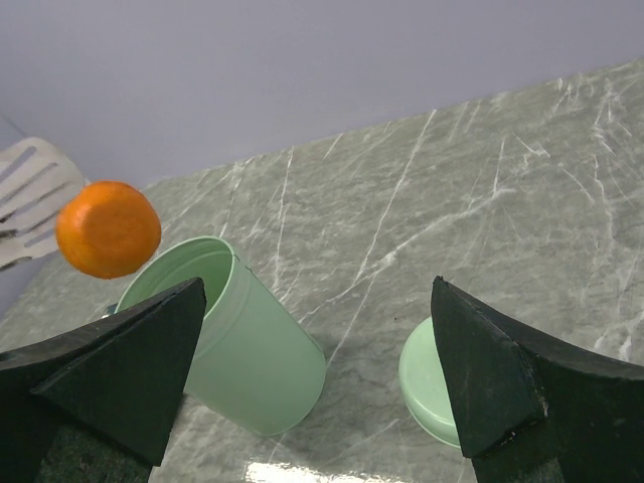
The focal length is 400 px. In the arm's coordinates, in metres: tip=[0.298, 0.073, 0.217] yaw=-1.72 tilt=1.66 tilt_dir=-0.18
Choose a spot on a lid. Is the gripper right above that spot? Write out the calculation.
Lid: at (424, 386)
Spot straight below the gripper: (447, 455)
Gap right in the image: about -0.004 m
Gap up in the image: about 0.042 m
Image right, in the arm's axes = (cos(yaw), sin(yaw)) = (cos(-1.72), sin(-1.72)) = (-0.149, -0.989)
Image up, in the arm's axes = (-sin(yaw), cos(yaw)) = (0.989, -0.149)
Move = gap right * image right + gap up * image up = -0.004 * (-0.149, -0.989) + 0.042 * (0.989, -0.149) = (0.042, -0.002) m
Goal = tip + move = (0.298, 0.073) + (0.042, -0.002) = (0.340, 0.071) m
Length of the move = sqrt(0.042^2 + (-0.002)^2) = 0.042 m
Lined up (within 0.02 m)? 0.042 >= 0.02, so no
